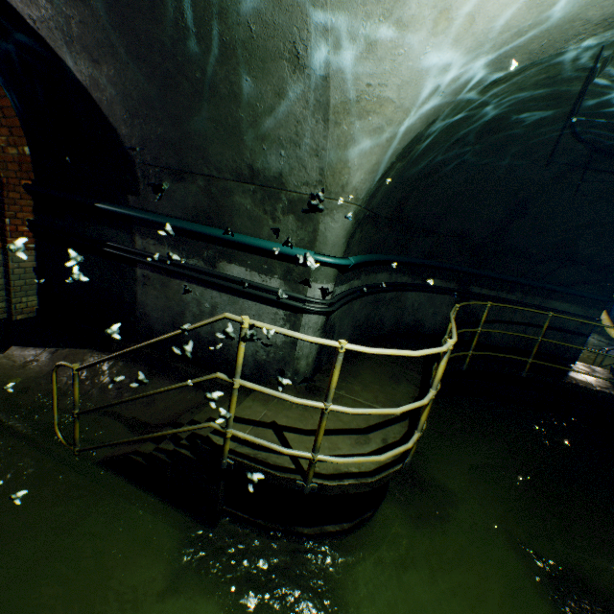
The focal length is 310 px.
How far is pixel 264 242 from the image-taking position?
344 centimetres

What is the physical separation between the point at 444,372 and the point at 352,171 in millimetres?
4027

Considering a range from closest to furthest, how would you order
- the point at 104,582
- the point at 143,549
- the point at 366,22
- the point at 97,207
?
the point at 366,22 < the point at 104,582 < the point at 143,549 < the point at 97,207

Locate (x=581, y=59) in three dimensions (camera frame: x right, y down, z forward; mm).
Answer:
(2438, -2199, 2723)

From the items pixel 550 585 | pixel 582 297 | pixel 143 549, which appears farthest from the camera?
pixel 582 297

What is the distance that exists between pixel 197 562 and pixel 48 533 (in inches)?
51.4

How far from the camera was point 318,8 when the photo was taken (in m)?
2.14

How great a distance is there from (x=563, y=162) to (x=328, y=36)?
4890mm

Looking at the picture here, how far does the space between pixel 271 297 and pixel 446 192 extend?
12.7 ft

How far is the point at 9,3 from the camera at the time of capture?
3004 millimetres

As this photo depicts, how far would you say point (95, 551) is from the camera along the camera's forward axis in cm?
260

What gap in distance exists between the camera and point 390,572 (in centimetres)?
291

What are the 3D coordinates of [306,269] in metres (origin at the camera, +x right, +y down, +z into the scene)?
(-0.01, -0.43, 3.46)

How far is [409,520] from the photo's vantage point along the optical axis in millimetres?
3486

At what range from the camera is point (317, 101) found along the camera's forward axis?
104 inches

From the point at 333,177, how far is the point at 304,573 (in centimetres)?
363

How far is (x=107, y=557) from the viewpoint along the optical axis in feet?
8.44

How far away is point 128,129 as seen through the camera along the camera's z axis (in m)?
3.61

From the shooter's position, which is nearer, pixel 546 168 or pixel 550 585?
pixel 550 585

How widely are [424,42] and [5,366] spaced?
6172 mm

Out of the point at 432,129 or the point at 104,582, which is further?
the point at 432,129

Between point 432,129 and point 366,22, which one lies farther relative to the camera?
point 432,129

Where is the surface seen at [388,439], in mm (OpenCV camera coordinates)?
(846, 1387, 3205)
